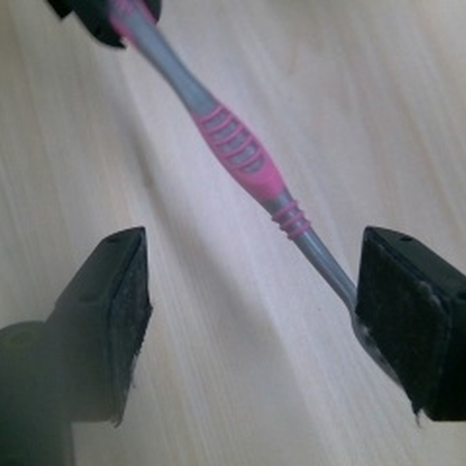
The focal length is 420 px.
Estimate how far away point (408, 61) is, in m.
0.225
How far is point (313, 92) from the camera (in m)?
0.219
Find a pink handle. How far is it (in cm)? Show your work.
Position in the image: (235, 146)
Opposite edges: (224, 164), (256, 138)
Apparent span = √((256 − 224)² + (164 − 138)²) = 41 px
Real span ≈ 1.1 cm
Distance = focal length × real span ÷ apparent span = 420 × 1.1 ÷ 41 = 11.3 cm
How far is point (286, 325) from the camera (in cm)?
19.4
